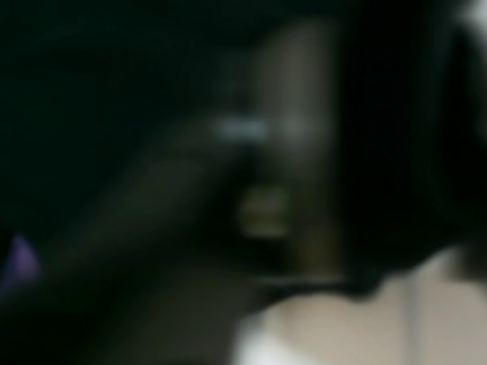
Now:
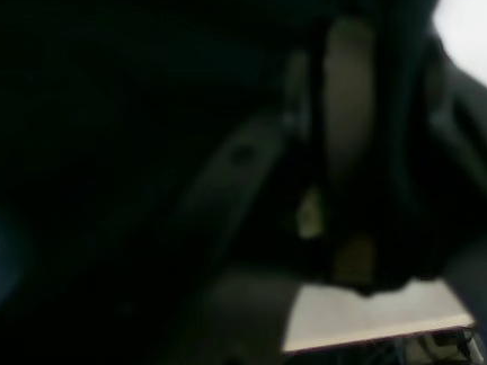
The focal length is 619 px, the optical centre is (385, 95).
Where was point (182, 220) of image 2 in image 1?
on the gripper
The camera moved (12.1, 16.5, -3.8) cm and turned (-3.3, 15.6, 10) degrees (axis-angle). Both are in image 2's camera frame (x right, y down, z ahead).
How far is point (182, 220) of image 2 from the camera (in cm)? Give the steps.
Match in image 1: it moves with the camera, so can't triangulate
Depth by eye ≈ 7.0 cm
